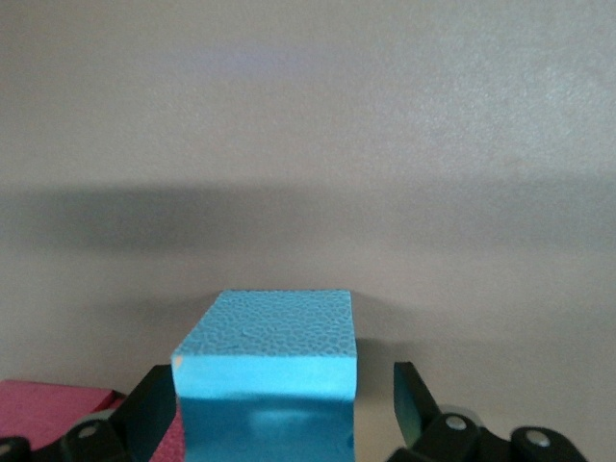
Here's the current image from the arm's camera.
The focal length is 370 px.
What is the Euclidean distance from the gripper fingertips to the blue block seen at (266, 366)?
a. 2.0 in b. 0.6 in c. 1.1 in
a

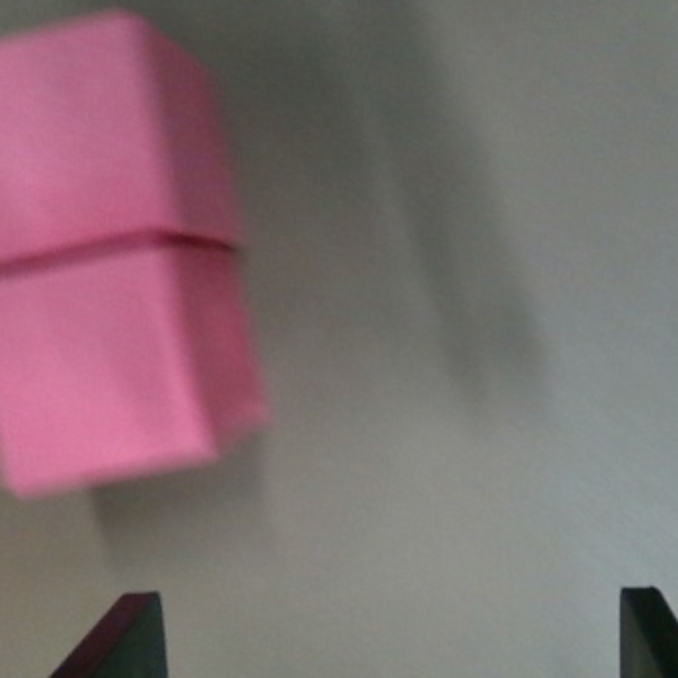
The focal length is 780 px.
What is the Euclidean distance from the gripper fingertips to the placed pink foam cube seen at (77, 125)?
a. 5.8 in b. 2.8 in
a

